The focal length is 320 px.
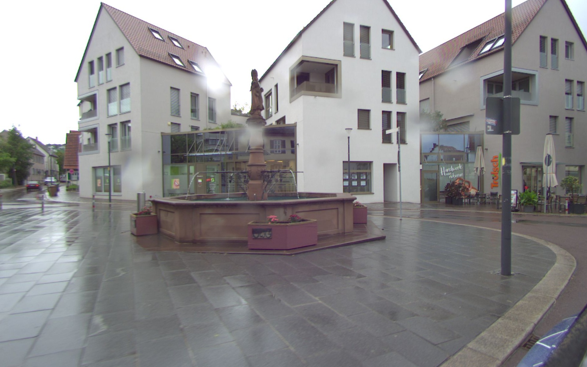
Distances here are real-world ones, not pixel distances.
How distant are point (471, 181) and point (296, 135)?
1432 cm

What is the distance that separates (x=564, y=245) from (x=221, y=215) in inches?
322

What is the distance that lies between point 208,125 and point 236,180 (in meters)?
22.1

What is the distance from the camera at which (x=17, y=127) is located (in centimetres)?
6197

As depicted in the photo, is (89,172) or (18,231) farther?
(89,172)

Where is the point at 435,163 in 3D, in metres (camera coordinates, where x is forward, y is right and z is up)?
(25.19, 11.10, 1.50)

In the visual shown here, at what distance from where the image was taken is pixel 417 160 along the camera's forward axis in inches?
973

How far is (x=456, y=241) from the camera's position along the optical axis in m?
7.86

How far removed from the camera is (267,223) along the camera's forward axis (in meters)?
6.59

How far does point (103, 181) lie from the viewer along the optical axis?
28339mm

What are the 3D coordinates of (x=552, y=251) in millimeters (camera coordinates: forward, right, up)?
(6903, 5519, -1397)

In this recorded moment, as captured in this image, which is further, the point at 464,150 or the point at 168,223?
the point at 464,150

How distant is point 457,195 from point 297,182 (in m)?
11.6

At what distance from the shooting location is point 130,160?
25435 mm

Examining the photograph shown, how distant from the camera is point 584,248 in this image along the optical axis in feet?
24.3

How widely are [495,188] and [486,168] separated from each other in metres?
2.69

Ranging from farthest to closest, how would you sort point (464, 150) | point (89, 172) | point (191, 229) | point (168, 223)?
point (89, 172)
point (464, 150)
point (168, 223)
point (191, 229)

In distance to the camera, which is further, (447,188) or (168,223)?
(447,188)

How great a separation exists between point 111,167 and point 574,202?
1267 inches

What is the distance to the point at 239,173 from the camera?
1128 centimetres

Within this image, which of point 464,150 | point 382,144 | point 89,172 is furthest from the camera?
point 89,172

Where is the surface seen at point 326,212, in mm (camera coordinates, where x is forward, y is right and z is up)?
(8051, 823, -693)

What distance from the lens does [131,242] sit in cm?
753
